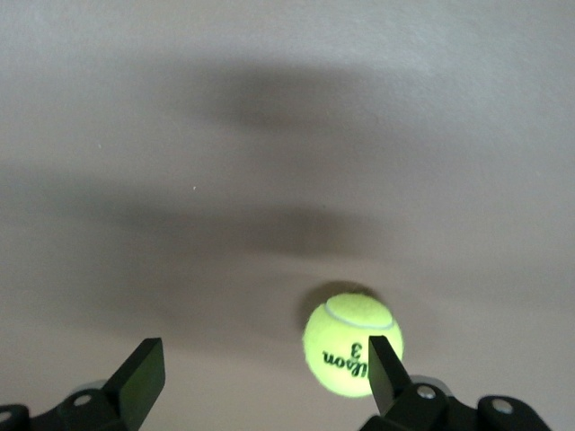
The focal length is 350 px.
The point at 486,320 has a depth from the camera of 0.260m.
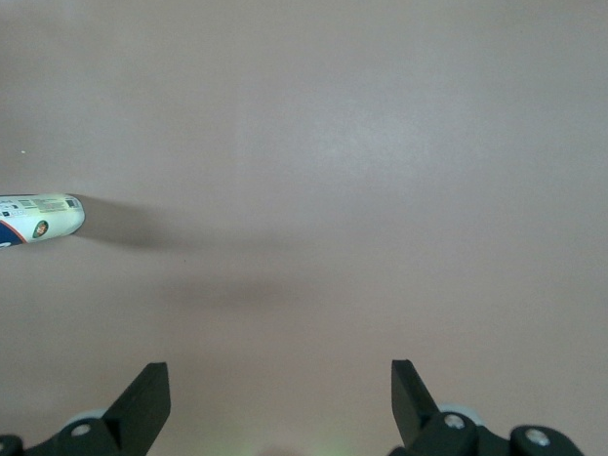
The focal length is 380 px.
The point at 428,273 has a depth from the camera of 0.673m.
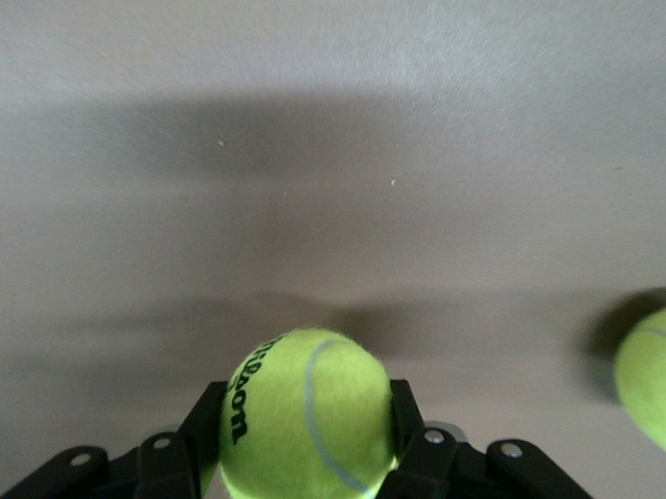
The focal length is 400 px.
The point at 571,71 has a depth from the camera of 0.153m.
